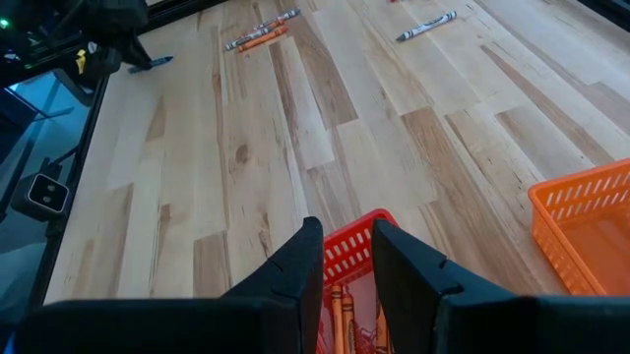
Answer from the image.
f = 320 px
- Tell me the gap between the fingertips and the red basket at (348, 269). In m, please. Just the number.
= 0.179
- What forward distance along the tool axis separates the fingertips from the orange crayon at (338, 318), in m? Just the number.
= 0.107
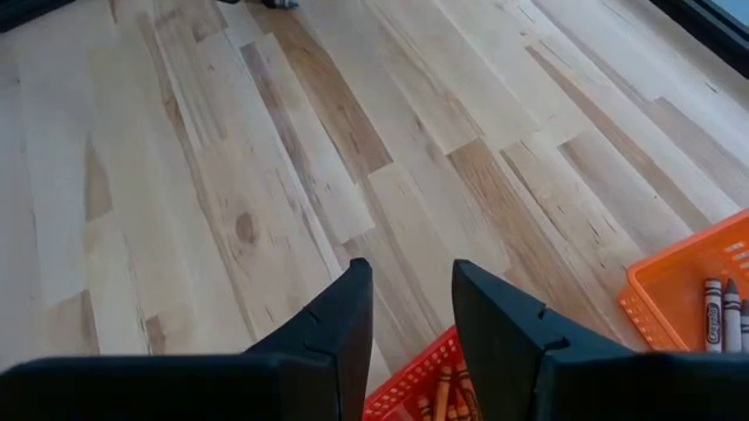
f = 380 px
- Tell me the gap between the fingertips and the crayon at (732, 302). In m, please. Just the number.
= 0.295
- What forward distance along the tool axis separates the fingertips from the orange basket at (687, 264), in m? Just the number.
= 0.161
